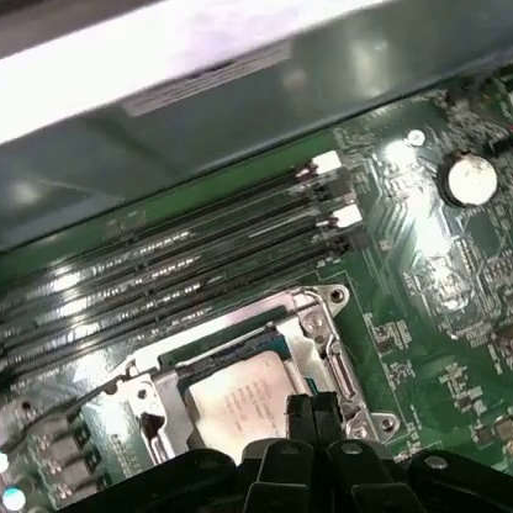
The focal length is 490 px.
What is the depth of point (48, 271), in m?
0.185
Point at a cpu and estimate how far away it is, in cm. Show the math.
Location: (241, 395)
Endpoints: (197, 431), (292, 384)
Size in the image = √((292 − 197)² + (431 − 384)²) = 106 px
Actual size ≈ 4.0 cm
Depth = focal length × actual size / size in the image = 490 × 4.0 / 106 = 18.5 cm
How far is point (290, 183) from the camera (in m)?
0.188
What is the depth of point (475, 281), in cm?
19.9
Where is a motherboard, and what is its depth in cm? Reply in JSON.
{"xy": [444, 329], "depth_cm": 19.8}
